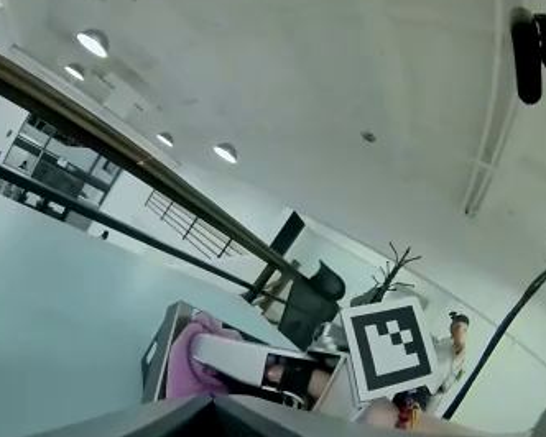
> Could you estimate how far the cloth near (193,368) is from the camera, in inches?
Around 7.2 in.
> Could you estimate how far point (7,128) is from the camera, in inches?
Around 129.1 in.
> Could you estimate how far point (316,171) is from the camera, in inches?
Around 177.6 in.
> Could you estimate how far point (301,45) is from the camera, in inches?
Around 110.8 in.
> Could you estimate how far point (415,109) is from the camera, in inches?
Around 109.9 in.
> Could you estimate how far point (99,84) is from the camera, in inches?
Around 165.5 in.
